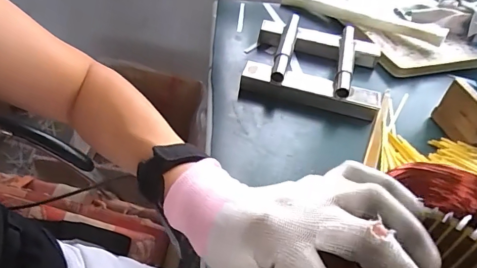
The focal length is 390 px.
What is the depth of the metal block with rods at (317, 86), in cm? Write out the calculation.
Edge pixels: (245, 65), (381, 98)
Physical span ≈ 21.5 cm
Apparent span = √((381 - 245)² + (98 - 65)²) = 140 px
Distance from the camera = focal length · physical span / apparent span = 390 · 21.5 / 140 = 59.9 cm
